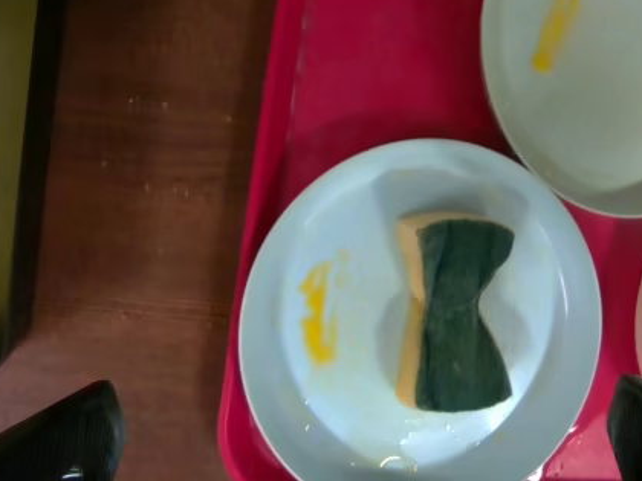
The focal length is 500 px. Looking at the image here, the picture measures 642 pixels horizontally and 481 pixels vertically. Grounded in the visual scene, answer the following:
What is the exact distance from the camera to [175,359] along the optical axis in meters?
0.244

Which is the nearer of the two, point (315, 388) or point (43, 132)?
point (43, 132)

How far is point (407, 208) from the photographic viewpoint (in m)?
0.254

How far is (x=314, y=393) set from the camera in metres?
0.250

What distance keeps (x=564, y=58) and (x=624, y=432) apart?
23.4 centimetres

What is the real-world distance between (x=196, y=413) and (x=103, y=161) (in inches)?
4.97

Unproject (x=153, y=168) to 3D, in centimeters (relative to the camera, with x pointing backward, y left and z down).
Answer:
(-24.0, 7.8, -3.4)

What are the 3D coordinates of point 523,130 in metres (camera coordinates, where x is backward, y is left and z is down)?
(-0.256, -0.109, -0.059)

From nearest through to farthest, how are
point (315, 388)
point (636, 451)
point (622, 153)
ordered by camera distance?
point (636, 451)
point (315, 388)
point (622, 153)

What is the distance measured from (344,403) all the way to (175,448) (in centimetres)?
8.3

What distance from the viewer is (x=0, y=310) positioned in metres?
0.230

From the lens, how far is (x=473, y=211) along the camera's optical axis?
0.851 feet

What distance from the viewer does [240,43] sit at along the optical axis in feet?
0.800

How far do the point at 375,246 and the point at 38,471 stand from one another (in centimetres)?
19.1

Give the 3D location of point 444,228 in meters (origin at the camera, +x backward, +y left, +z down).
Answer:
(-0.224, -0.057, -0.006)

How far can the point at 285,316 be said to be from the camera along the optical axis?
0.247 metres

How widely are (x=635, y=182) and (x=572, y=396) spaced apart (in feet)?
0.423

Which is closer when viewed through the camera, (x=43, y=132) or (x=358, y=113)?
(x=43, y=132)

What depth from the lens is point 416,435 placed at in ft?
0.849

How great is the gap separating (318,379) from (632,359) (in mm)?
188

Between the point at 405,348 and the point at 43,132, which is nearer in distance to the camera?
the point at 43,132

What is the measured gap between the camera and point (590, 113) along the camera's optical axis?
26.6 centimetres

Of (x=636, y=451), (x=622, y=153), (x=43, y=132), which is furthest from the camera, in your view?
(x=622, y=153)
